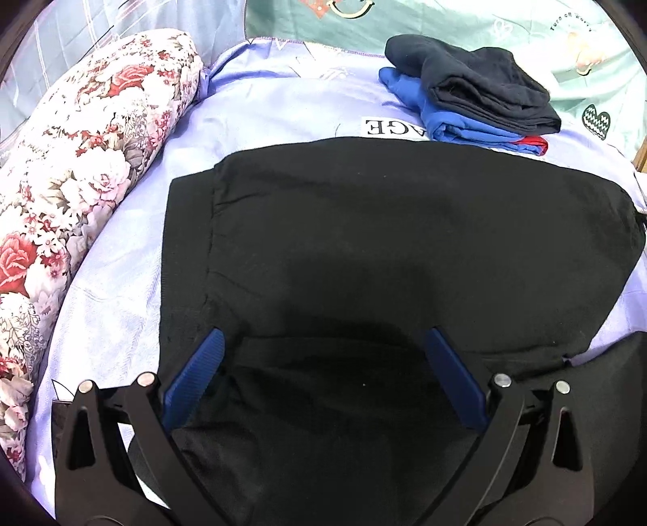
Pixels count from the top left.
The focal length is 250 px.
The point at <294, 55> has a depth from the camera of 12.9 inches.
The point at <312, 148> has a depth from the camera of 7.6 inches.
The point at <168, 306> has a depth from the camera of 5.9 inches.
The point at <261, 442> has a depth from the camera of 4.2 inches.
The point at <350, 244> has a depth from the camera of 6.4 inches.
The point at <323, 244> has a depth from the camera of 6.4 inches.
